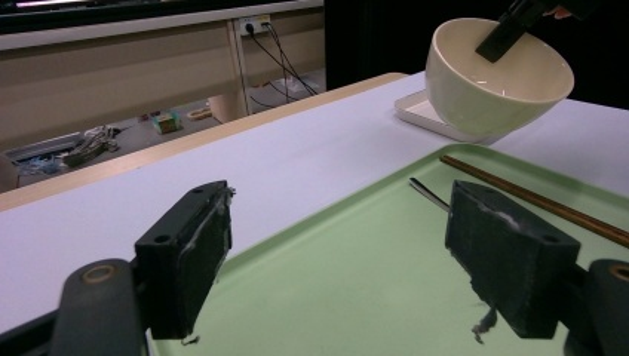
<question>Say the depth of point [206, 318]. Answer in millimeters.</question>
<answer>224 millimeters</answer>
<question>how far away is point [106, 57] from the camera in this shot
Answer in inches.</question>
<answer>53.8 inches</answer>
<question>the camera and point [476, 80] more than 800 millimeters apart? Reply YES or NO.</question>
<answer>NO</answer>
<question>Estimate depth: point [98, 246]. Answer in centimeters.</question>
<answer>28.9 centimeters</answer>
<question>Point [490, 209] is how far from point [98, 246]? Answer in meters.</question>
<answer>0.322 meters</answer>
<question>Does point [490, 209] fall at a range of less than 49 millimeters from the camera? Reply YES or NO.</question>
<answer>NO</answer>
